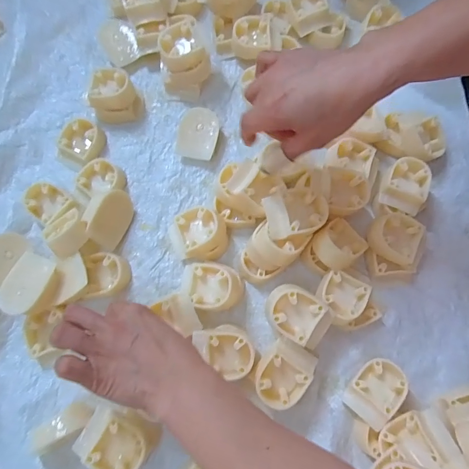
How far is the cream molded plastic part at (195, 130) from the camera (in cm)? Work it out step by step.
Edge pixels: (197, 107), (197, 160)
True size ≈ 6.6 cm
Apparent size = 160 - 107 = 53 px
Focal length ≈ 360 px
Distance = focal length × true size / apparent size = 360 × 6.6 / 53 = 44.8 cm
